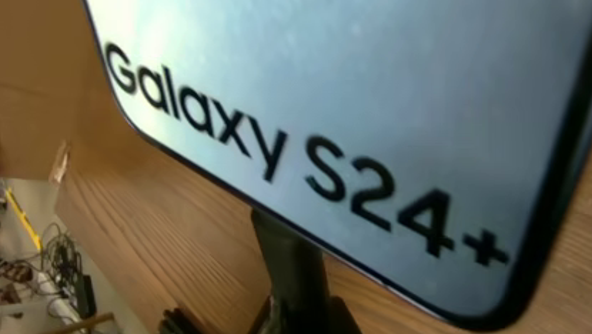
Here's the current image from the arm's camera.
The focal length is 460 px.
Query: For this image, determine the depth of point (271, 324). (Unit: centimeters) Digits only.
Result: 7.9
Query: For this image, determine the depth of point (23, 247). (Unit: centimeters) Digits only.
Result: 349.1
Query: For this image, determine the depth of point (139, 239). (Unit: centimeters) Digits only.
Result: 65.7
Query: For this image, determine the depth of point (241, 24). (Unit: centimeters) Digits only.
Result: 5.6
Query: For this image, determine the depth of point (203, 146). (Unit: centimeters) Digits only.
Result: 7.2
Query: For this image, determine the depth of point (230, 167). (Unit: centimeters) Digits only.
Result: 6.9
